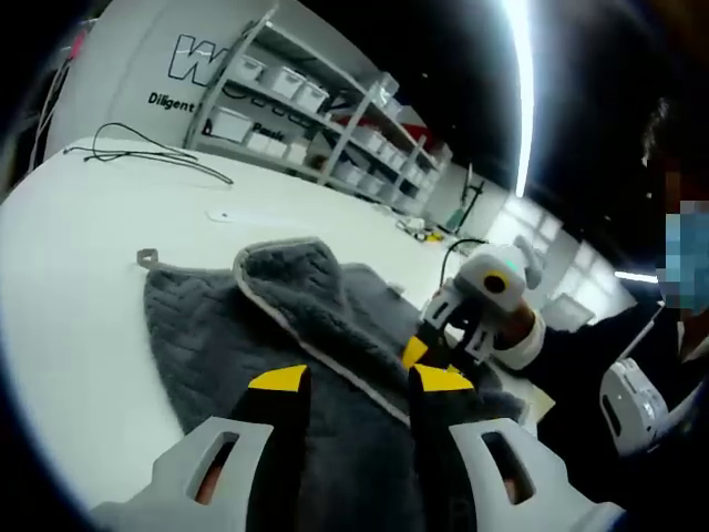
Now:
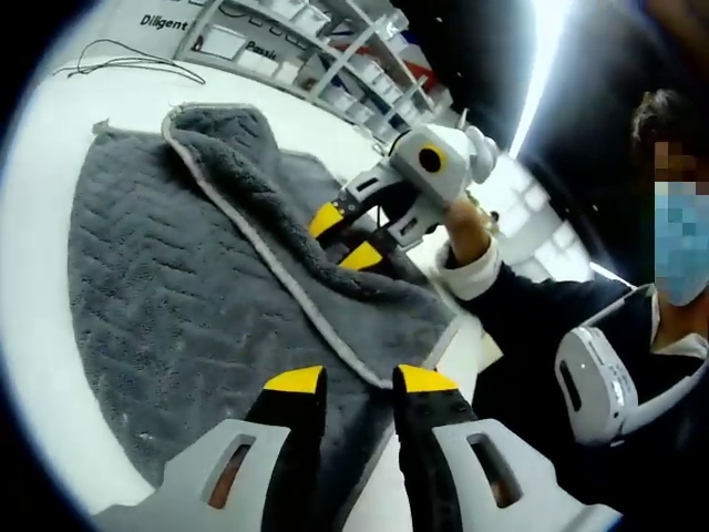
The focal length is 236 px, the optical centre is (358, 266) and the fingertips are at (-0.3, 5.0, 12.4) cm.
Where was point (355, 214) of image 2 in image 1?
[435, 340]
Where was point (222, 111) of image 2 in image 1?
[289, 250]
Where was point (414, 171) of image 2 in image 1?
[482, 294]
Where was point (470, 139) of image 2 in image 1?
[523, 254]
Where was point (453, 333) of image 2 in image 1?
[525, 416]
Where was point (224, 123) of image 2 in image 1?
[295, 264]
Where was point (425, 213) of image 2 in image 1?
[491, 323]
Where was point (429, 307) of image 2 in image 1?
[506, 405]
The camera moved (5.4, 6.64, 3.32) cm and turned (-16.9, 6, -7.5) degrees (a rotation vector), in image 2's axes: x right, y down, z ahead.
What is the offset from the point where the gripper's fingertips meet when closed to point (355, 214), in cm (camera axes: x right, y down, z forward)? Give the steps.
In image 1: (435, 340)
Lens distortion: too large to triangulate
Estimated depth ≈ 21.4 cm
Right of the camera = (x − centre x) × depth ÷ focal length = (355 − 358) × 21.4 ÷ 236 = -0.3 cm
Down from the camera = (y − centre y) × depth ÷ focal length = (214 − 266) × 21.4 ÷ 236 = -4.7 cm
From the fingertips = (right, down, depth) − fingertips = (-0.3, -4.7, 21.4) − (-0.3, 5.0, 12.4) = (0.0, -9.7, 9.0) cm
Between the fingers? no
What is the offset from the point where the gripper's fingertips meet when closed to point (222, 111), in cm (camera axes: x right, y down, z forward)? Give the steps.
In image 1: (289, 250)
Lens distortion: too large to triangulate
Estimated depth ≈ 16.7 cm
Right of the camera ≈ -13.5 cm
Down from the camera ≈ -15.4 cm
From the fingertips = (right, down, depth) − fingertips = (-13.5, -15.4, 16.7) − (-0.3, 5.0, 12.4) = (-13.2, -20.4, 4.3) cm
Between the fingers? no
